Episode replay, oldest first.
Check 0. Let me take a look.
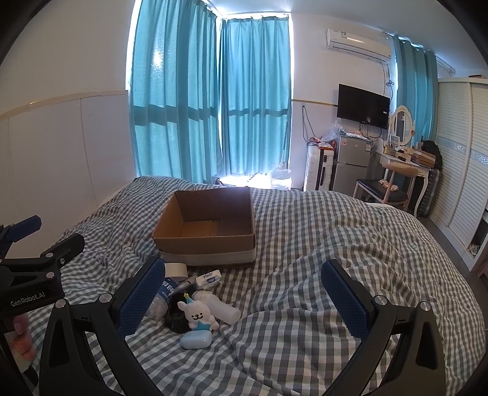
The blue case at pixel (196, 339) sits 232 mm from the camera.
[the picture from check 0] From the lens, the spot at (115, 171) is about 899 mm away.
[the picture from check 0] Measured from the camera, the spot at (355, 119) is 1689 mm away.
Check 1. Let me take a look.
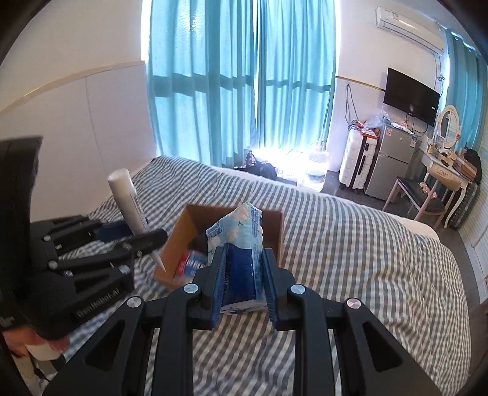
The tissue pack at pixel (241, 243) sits 117 mm from the camera.
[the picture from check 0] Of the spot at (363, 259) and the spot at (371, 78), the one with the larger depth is the spot at (371, 78).
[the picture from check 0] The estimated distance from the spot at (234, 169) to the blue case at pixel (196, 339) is 2503 mm.
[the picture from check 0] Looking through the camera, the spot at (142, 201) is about 692 mm away.
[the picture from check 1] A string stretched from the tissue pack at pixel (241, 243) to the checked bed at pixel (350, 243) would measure 364 mm.
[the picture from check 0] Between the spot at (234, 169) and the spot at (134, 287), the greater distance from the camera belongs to the spot at (234, 169).
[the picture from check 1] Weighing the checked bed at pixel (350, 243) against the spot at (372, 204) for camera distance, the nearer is the checked bed at pixel (350, 243).
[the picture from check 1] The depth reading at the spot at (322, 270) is 367 mm.
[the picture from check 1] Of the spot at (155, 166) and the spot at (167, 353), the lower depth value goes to the spot at (167, 353).
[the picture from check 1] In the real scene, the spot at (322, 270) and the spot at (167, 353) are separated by 392 mm, point to point.
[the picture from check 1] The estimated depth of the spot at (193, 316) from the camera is 62 mm.
